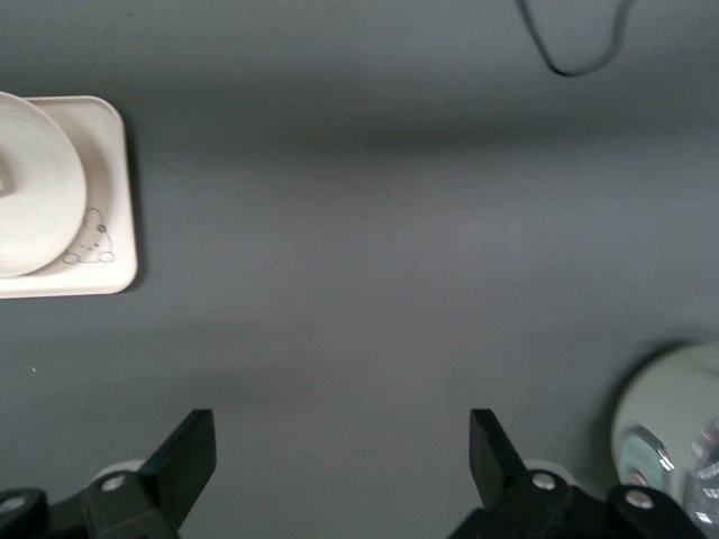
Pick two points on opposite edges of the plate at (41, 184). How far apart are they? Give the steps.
Actual size ≈ 17.1 cm
Opposite edges: (43, 111), (43, 266)
Apparent size = 266 − 111 = 155 px
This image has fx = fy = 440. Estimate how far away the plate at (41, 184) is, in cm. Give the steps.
Depth = focal length × actual size ÷ apparent size = 440 × 17.1 ÷ 155 = 48.5 cm
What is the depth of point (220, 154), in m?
0.50
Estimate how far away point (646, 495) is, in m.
0.09
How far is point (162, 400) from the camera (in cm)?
53.3
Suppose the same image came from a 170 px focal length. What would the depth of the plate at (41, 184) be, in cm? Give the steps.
Depth = focal length × actual size ÷ apparent size = 170 × 17.1 ÷ 155 = 18.8 cm
